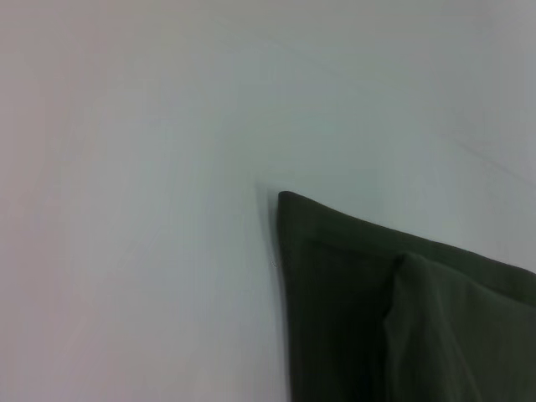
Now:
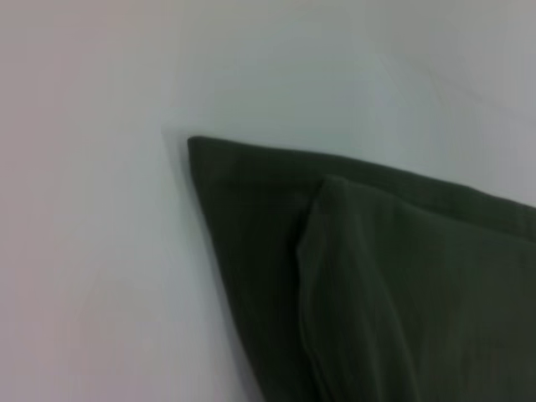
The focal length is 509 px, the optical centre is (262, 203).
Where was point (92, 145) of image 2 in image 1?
[197, 213]
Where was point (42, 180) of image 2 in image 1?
[157, 242]
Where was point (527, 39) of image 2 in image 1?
out of view
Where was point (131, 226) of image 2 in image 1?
[227, 288]
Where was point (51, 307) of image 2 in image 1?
[162, 359]
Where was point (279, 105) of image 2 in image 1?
[352, 184]
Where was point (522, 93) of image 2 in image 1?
out of view
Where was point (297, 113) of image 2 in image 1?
[368, 192]
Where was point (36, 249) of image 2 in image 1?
[150, 304]
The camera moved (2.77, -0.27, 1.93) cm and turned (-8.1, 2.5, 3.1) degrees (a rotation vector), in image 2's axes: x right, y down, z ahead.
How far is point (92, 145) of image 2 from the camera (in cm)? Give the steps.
In image 1: (197, 213)
Lens distortion: small
Without the rotation = (197, 213) rotated by (8.1, -2.5, -3.1) degrees = (172, 145)
Shift in x = 172 - 92 = 80 px
Pixels from centre = 172 - 262 = -90 px
Depth = (focal length * move right - pixels from centre * move ahead) / shift = (509 * 2.77 - (-90) * 1.93) / 80 = (1409.93 - (-173.7)) / 80 = 1583.63 / 80 = 19.8 cm
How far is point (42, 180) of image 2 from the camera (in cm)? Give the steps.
In image 1: (157, 242)
Lens distortion: small
Without the rotation = (157, 242) rotated by (8.1, -2.5, -3.1) degrees = (134, 176)
Shift in x = 134 - 42 = 92 px
Pixels from centre = 134 - 262 = -128 px
Depth = (focal length * move right - pixels from centre * move ahead) / shift = (509 * 2.77 - (-128) * 1.93) / 92 = (1409.93 - (-247.04)) / 92 = 1656.97 / 92 = 18.0 cm
